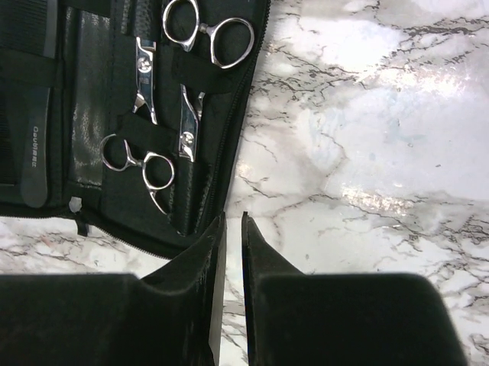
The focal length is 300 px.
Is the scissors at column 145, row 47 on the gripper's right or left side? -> Left, as far as I can tell.
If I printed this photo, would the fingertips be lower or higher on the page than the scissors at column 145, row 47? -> The fingertips are lower in the photo.
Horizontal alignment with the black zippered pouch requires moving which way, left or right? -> Should be left.
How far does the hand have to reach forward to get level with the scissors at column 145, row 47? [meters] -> That'd be 0.096 metres.
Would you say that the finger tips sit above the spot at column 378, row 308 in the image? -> Yes.
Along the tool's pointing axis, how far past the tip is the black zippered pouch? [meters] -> Around 0.097 metres forward.
